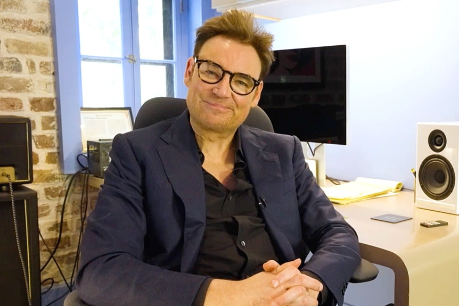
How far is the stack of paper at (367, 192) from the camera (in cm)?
196.1
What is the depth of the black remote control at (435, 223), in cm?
146.6
